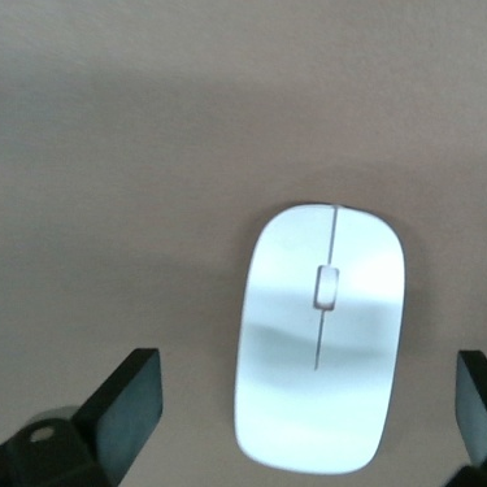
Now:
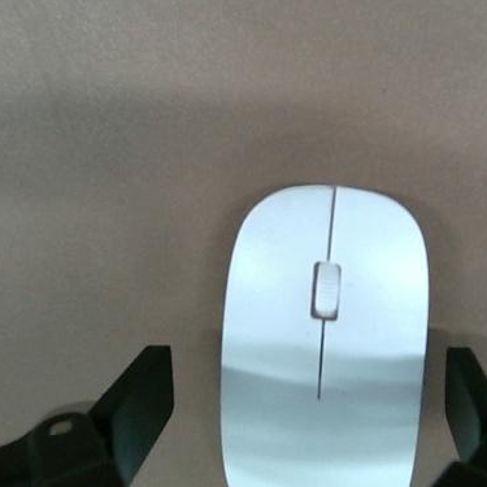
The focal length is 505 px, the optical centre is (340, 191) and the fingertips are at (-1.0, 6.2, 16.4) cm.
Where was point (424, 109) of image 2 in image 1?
[407, 149]
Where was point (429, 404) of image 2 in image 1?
[398, 376]
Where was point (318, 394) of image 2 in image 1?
[315, 366]
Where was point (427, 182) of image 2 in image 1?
[407, 205]
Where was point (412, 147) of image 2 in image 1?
[396, 177]
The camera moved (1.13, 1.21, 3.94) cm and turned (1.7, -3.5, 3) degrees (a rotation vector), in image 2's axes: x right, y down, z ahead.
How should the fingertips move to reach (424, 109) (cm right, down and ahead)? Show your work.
In image 1: (407, 149)
Lens distortion: small
Corrected for the turn = (407, 149) rotated by (-1.7, 3.5, -3) degrees = (437, 159)
Shift in y = 159 − 109 = 50 px
Pixels from centre = 159 − 191 = -32 px
Depth = (focal length × move down − pixels from centre × move ahead) / shift = (505 × 1.21 − (-32) × 3.94) / 50 = (611.05 − (-126.08)) / 50 = 737.13 / 50 = 14.7 cm
Right of the camera = (x − centre x) × depth / focal length = (424 − 340) × 14.7 / 505 = 2.4 cm
Down from the camera = (y − centre y) × depth / focal length = (109 − 191) × 14.7 / 505 = -2.4 cm
Offset = (right, down, depth) − fingertips = (2.4, -2.4, 14.7) − (-1.0, 6.2, 16.4) = (3.4, -8.6, -1.7) cm
Is that point where the fingertips would close? no
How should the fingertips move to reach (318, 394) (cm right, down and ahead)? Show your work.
In image 1: (315, 366)
Lens distortion: small
Corrected for the turn = (315, 366) rotated by (-1.7, 3.5, -3) degrees = (355, 383)
Shift in x = 355 − 318 = 37 px
Pixels from centre = 355 − 340 = 15 px
Depth = (focal length × move right − pixels from centre × move ahead) / shift = (505 × 1.13 − 15 × 3.94) / 37 = (570.65 − 59.1) / 37 = 511.55 / 37 = 13.8 cm
Right of the camera = (x − centre x) × depth / focal length = (318 − 340) × 13.8 / 505 = -0.6 cm
Down from the camera = (y − centre y) × depth / focal length = (394 − 191) × 13.8 / 505 = 5.5 cm
Offset = (right, down, depth) − fingertips = (-0.6, 5.5, 13.8) − (-1.0, 6.2, 16.4) = (0.4, -0.7, -2.6) cm
Is that point where the fingertips would close? maybe
